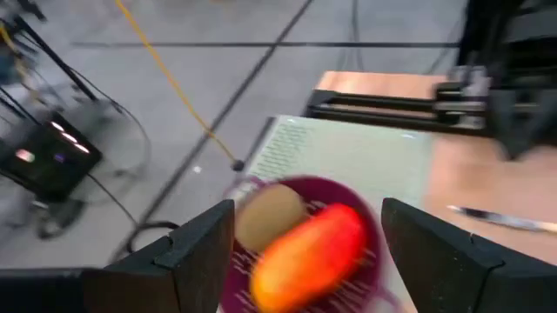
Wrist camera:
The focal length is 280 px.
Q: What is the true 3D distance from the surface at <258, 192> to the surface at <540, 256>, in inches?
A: Just about 15.7 inches.
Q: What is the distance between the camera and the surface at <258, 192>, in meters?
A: 0.276 meters.
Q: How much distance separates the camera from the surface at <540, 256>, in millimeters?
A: 378 millimeters.
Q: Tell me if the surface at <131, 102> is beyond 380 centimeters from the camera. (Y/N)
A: N
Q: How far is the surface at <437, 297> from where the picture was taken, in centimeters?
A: Roughly 7.5 centimeters.
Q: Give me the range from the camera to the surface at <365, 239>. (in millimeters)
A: Approximately 237 millimeters.
